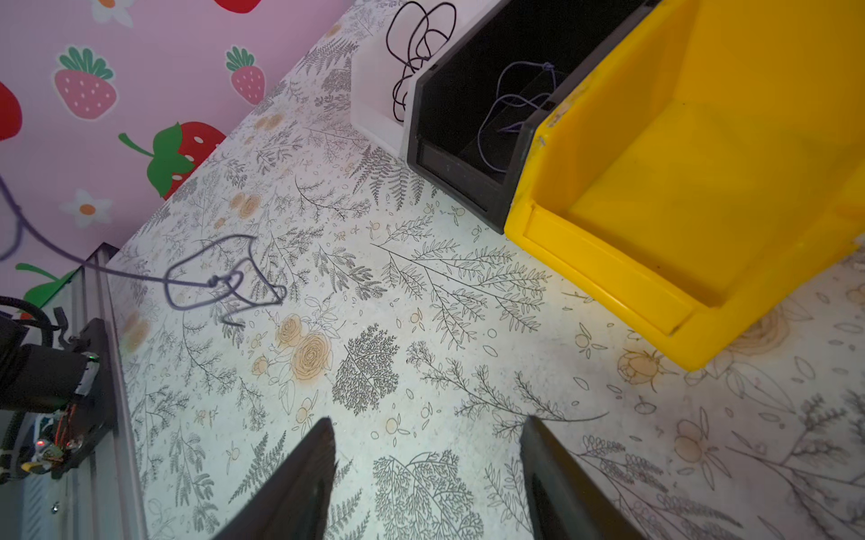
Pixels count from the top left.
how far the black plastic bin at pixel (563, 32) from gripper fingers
31.7 cm
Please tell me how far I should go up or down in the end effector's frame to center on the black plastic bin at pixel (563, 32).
up by 13.9 cm
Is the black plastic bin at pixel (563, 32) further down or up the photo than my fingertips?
up
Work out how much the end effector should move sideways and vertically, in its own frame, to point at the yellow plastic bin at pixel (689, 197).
right by 16.9 cm; up by 3.6 cm
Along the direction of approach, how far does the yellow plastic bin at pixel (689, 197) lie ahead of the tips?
13.3 cm
